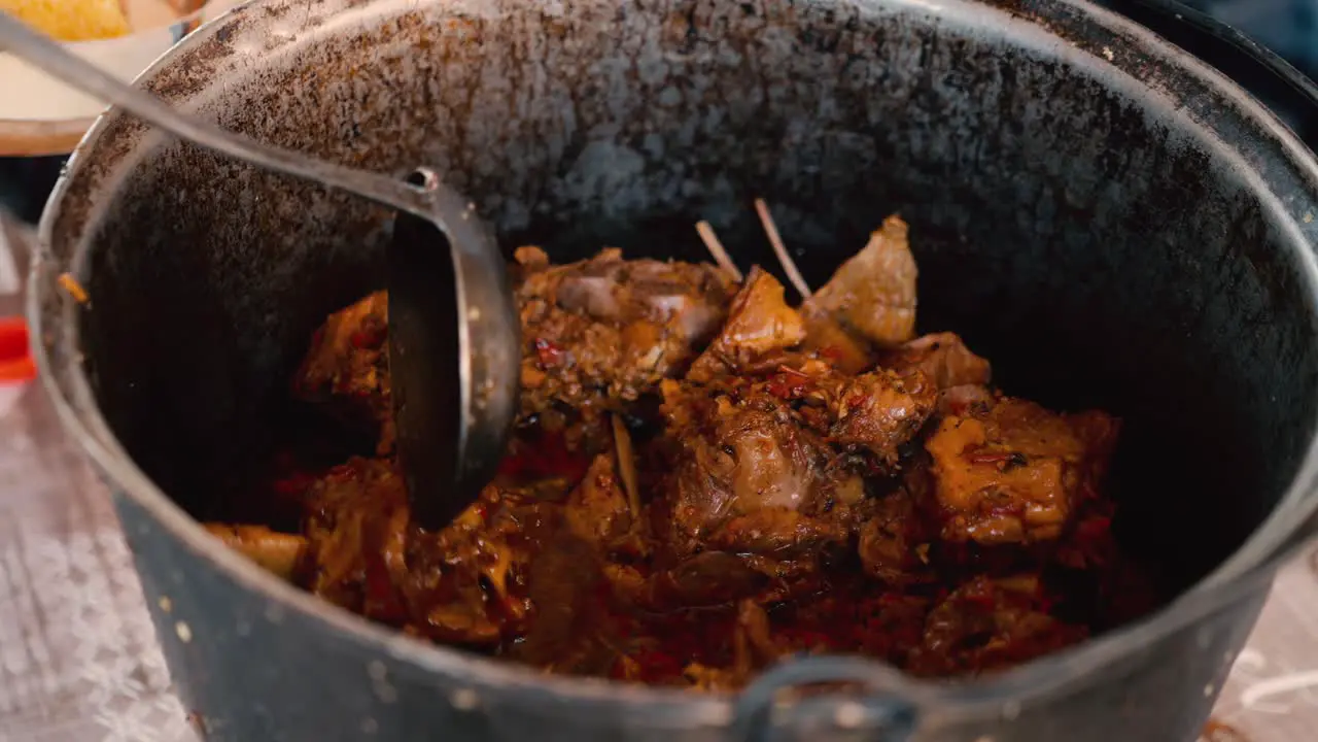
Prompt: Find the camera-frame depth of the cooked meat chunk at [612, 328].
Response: 21.2 in

